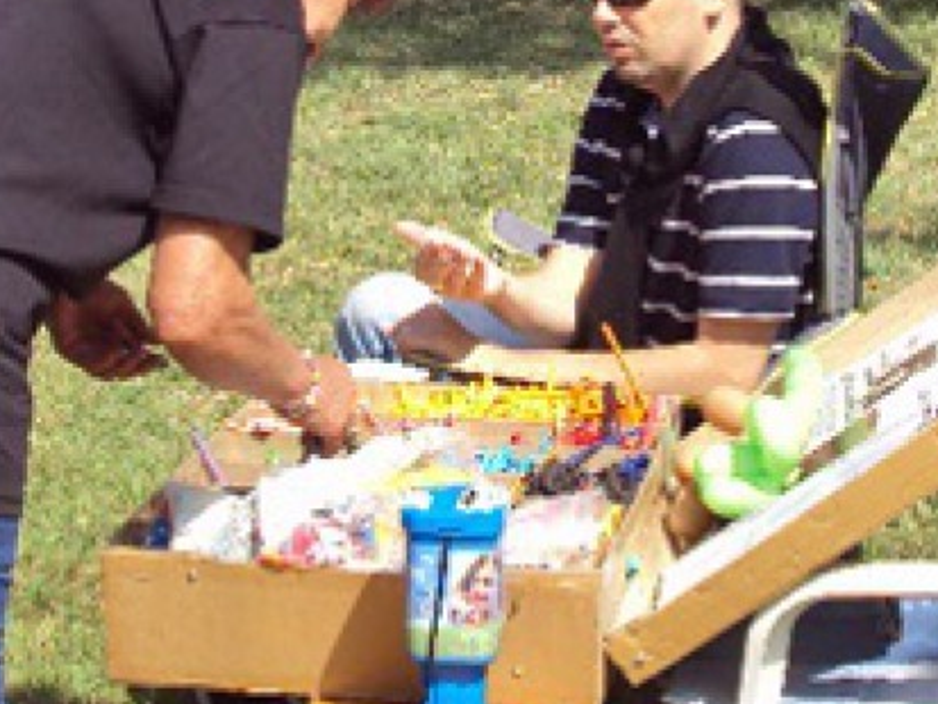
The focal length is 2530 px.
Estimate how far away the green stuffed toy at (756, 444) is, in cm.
328.9
